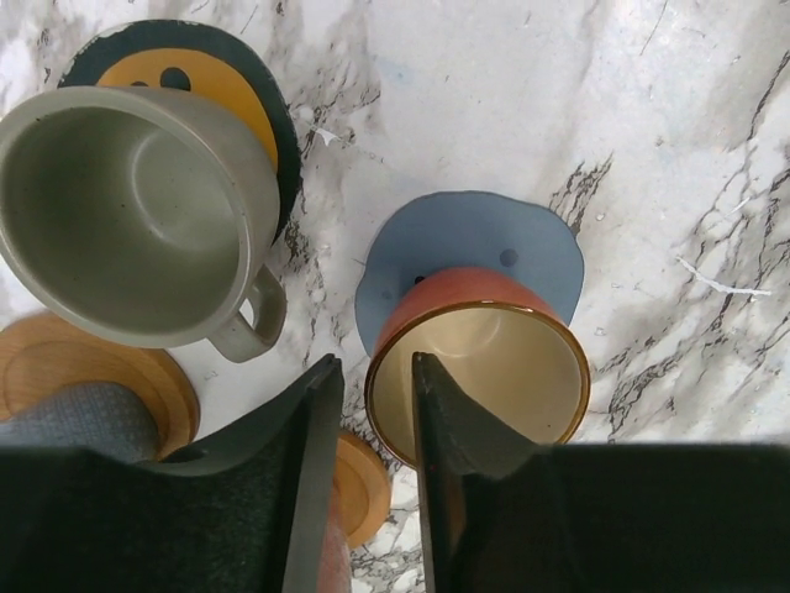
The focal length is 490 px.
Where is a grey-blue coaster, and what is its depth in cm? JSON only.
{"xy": [446, 229], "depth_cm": 17.5}
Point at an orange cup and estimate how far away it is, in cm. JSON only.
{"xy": [500, 340], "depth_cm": 18.1}
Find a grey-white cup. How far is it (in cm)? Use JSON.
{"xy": [141, 194], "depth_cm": 16.0}
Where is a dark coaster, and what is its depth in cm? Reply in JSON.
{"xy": [195, 58], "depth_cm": 15.1}
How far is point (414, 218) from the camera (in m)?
0.173
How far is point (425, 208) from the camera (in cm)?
17.2
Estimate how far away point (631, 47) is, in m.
0.149
